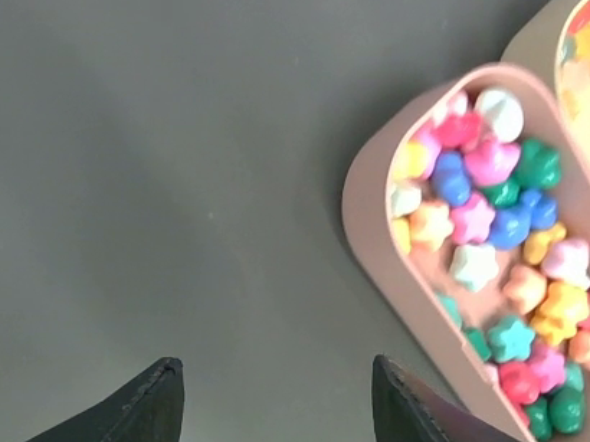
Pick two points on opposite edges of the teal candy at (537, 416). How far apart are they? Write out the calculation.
Actual size ≈ 2.1 cm
Opposite edges: (535, 401), (542, 441)
Apparent size = √((542 − 535)² + (441 − 401)²) = 41 px
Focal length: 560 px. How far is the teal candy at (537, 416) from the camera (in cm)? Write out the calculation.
Distance = focal length × actual size ÷ apparent size = 560 × 2.1 ÷ 41 = 28.7 cm
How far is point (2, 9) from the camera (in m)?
0.194
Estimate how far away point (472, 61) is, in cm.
27.3
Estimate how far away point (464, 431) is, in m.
0.093
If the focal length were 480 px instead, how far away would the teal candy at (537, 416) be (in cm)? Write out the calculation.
Distance = focal length × actual size ÷ apparent size = 480 × 2.1 ÷ 41 = 24.6 cm
